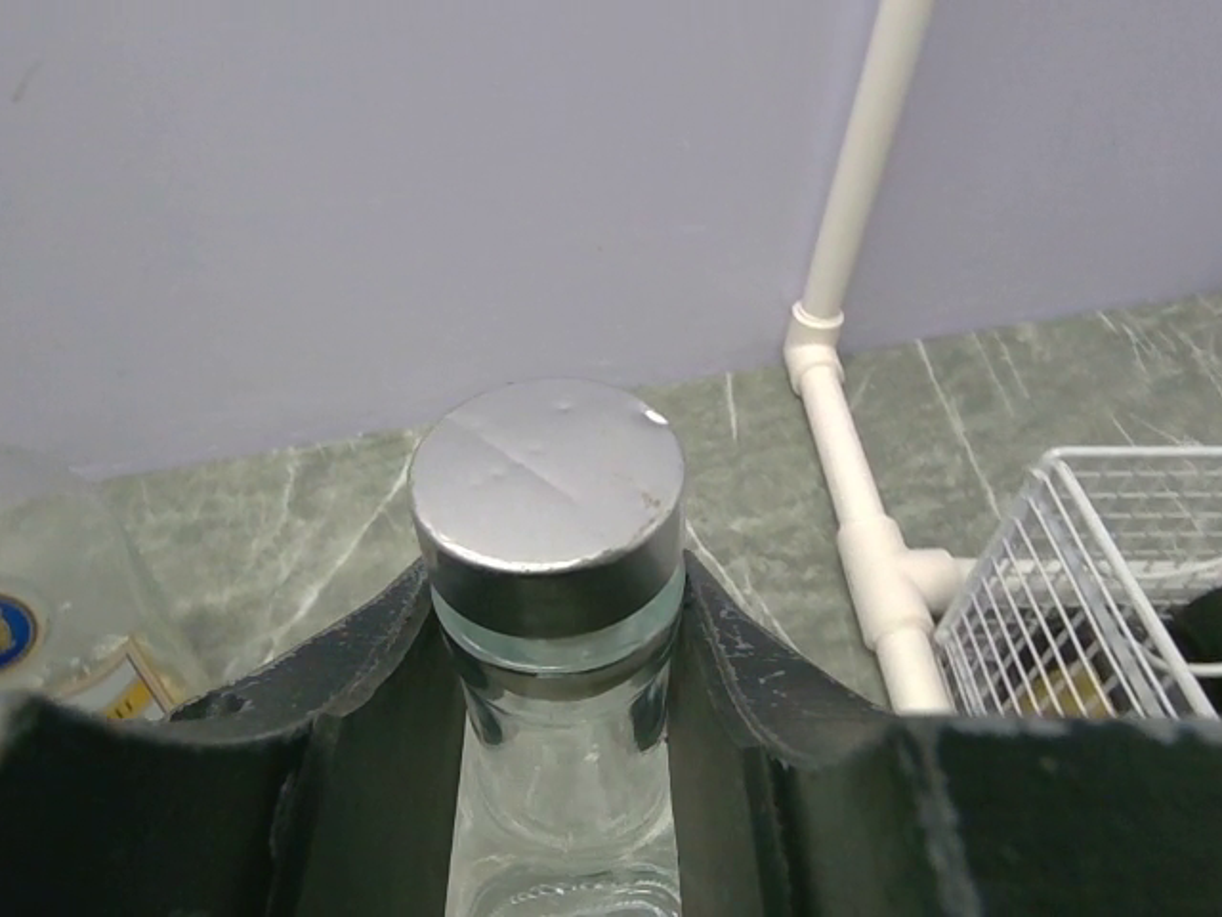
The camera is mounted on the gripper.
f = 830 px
[INFO] the silver cap located at (547, 472) width estimate: 3.1 centimeters
[INFO] farthest of the silver cap located at (547, 472) and the white pipe located at (905, 581): The white pipe
